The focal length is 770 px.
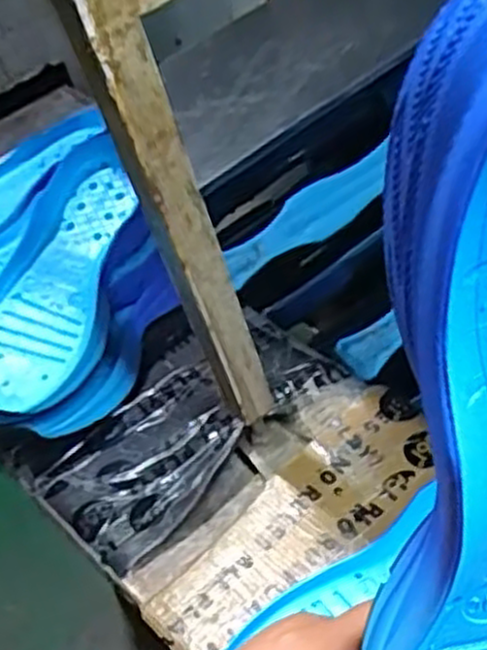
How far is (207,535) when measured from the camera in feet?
1.797

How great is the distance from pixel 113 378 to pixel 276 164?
0.377 meters

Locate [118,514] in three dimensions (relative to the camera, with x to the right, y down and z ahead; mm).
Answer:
(-90, 139, 571)

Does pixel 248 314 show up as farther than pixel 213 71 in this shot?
No

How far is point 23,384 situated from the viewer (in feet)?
2.040

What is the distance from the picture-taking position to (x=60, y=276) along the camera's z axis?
0.661 metres

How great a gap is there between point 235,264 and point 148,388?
22.6 cm

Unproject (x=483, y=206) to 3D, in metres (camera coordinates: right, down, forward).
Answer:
(0.040, -0.020, 0.131)

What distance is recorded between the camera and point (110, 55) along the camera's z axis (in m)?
0.385

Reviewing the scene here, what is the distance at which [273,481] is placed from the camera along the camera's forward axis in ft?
1.831

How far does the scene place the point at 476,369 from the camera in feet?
0.469

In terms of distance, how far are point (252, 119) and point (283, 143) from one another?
0.054m

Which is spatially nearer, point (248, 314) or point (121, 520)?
point (121, 520)

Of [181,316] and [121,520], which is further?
[181,316]

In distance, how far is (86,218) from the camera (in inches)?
26.65

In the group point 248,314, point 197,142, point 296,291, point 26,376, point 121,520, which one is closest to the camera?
point 121,520

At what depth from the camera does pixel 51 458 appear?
620 mm

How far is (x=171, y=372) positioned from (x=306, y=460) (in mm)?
155

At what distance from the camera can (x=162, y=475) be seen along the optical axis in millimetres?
585

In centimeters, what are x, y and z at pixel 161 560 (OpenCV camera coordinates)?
(-5.9, 16.6, 54.3)

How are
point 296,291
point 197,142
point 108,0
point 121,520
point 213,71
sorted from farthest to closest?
point 213,71, point 197,142, point 296,291, point 121,520, point 108,0

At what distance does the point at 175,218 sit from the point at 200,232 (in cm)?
1.9

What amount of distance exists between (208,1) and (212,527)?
0.735m
